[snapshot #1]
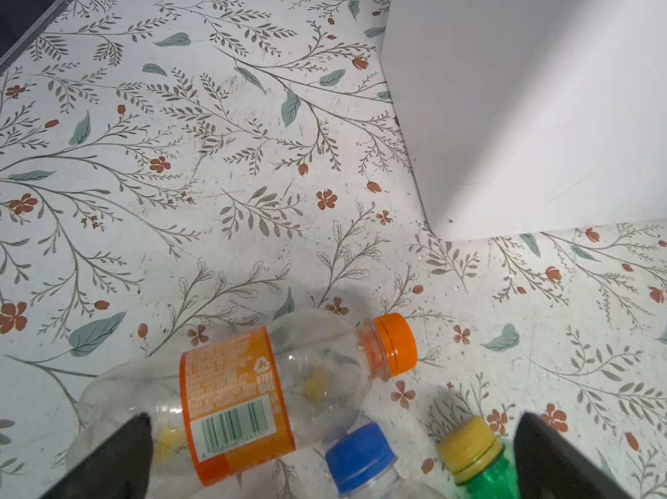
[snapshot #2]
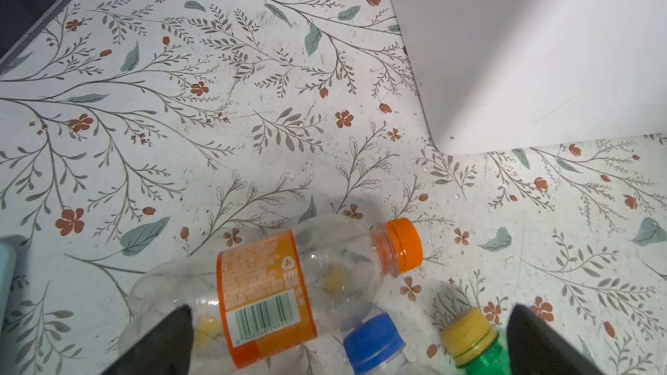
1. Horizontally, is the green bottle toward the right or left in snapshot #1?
Right.
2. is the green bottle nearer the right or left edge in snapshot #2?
Right.
